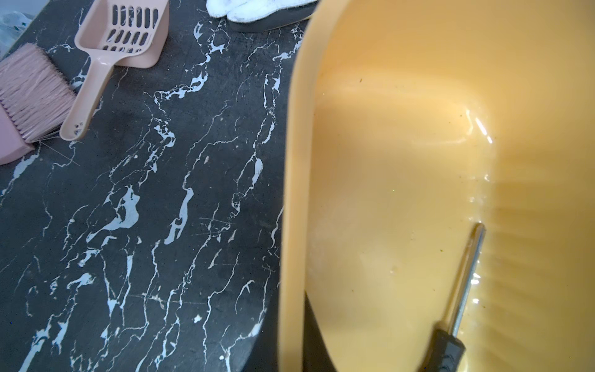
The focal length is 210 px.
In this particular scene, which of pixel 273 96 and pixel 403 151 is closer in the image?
pixel 403 151

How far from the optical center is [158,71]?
0.810 ft

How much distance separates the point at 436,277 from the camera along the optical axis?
5.32 inches

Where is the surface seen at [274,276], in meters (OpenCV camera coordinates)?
(-0.016, 0.078, 0.183)

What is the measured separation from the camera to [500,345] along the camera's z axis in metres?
0.13

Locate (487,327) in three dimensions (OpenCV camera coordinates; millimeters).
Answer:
(127, 89, 135)

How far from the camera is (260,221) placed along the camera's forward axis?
197mm

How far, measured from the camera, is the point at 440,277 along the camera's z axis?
136 mm

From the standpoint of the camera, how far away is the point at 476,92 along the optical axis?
121mm

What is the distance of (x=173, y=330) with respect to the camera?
17.2cm

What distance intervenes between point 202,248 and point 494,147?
0.23m

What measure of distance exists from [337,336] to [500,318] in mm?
104

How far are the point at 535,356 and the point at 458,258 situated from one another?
0.192 feet

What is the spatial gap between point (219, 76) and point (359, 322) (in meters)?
0.26

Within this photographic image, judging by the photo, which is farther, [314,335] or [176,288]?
[176,288]

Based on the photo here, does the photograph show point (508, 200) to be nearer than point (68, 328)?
Yes

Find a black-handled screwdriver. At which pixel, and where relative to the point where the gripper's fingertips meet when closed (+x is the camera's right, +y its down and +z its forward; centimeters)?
[466, 276], offset (11.6, 0.9, 4.3)

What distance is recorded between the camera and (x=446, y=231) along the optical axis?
0.13 m
